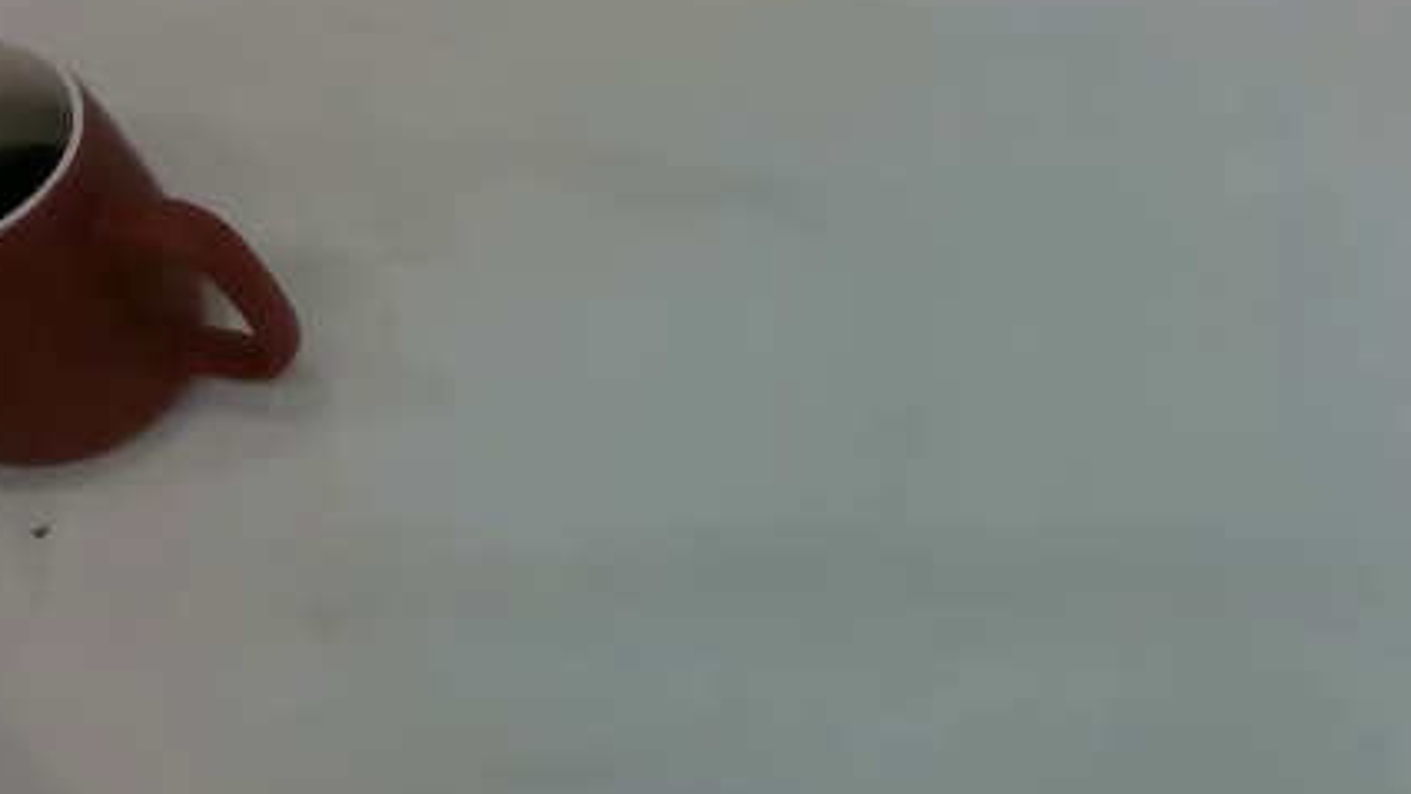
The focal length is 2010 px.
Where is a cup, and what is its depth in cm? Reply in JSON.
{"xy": [38, 270], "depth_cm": 52.3}
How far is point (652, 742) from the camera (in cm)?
53.4
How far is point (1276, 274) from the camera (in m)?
0.615
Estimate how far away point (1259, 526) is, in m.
0.569
